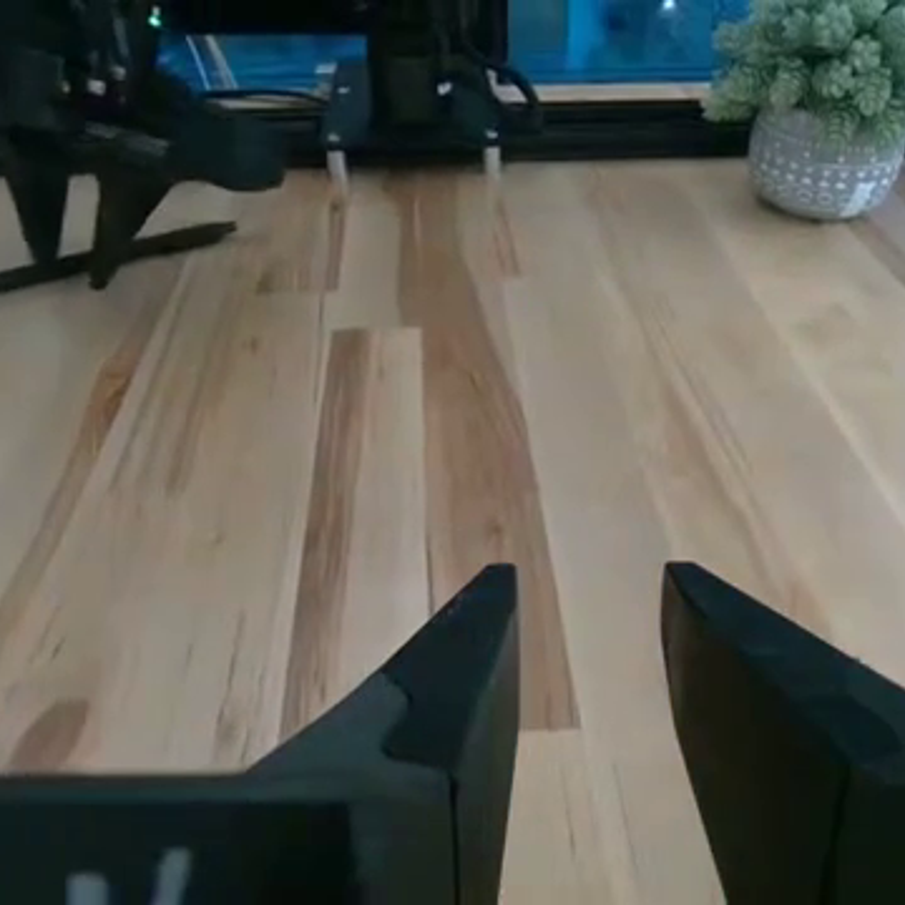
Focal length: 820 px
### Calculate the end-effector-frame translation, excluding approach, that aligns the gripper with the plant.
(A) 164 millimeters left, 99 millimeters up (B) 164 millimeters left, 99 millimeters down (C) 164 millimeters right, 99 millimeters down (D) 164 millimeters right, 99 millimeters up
(D) 164 millimeters right, 99 millimeters up

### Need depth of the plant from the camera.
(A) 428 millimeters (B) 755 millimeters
(A) 428 millimeters

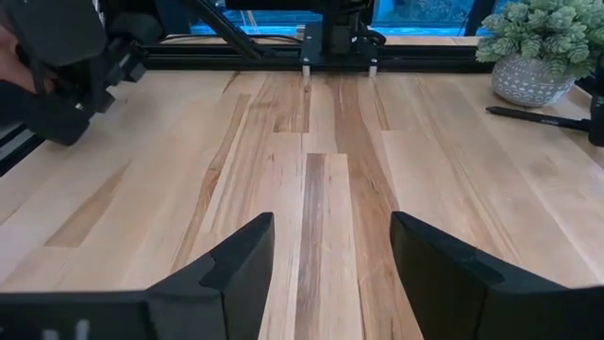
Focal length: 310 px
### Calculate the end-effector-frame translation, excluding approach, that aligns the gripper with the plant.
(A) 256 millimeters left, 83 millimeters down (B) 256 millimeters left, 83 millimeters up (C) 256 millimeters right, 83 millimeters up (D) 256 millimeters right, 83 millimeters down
(C) 256 millimeters right, 83 millimeters up

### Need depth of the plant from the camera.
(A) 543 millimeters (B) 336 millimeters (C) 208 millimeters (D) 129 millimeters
(B) 336 millimeters

